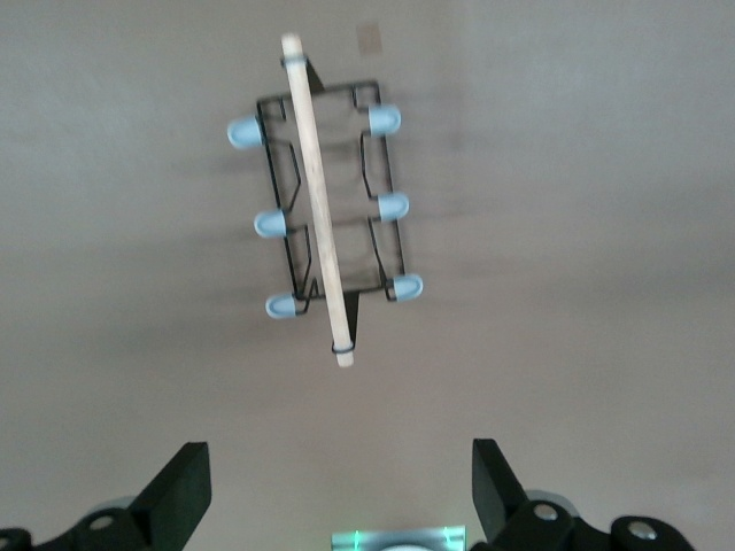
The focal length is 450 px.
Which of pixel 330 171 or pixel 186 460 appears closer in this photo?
pixel 186 460

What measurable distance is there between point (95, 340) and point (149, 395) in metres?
0.096

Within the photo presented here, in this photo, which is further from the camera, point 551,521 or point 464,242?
point 464,242

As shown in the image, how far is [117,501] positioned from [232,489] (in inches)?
6.36

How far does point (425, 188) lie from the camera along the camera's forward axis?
50.4cm

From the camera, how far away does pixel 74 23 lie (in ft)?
1.487

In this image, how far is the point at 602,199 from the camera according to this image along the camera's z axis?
0.507 m

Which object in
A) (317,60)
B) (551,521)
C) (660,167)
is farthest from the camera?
(660,167)

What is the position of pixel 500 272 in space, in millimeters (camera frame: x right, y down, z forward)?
(154, -9, 531)

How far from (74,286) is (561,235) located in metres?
0.583

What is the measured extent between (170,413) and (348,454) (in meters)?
0.241

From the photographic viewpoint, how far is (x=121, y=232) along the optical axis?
514 mm

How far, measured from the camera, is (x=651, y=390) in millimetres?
576

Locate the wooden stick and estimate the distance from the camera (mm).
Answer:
(318, 195), 331 mm

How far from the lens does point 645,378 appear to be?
57.1 cm

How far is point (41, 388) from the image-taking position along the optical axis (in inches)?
22.35

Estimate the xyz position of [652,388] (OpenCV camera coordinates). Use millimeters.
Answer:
(367, 141, 575)

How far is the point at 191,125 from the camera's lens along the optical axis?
48.3 cm
